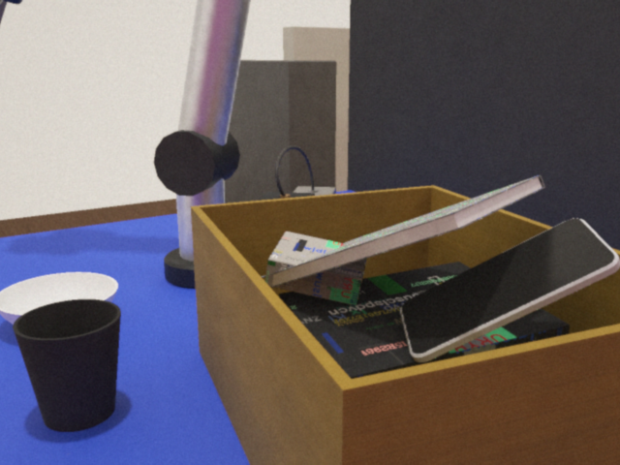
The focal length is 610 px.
Of the cup near <73, 362> and the phone near <506, 288>, the more distant from the viewpoint is the cup.
In this photo, of the book near <412, 232> and the box near <322, 283>, the one closer to the camera is the book.
The phone near <506, 288> and the book near <412, 232> are 0.084 metres apart.
The spot at <453, 351> sits deeper in the scene than the spot at <548, 436>, by 0.112 metres.
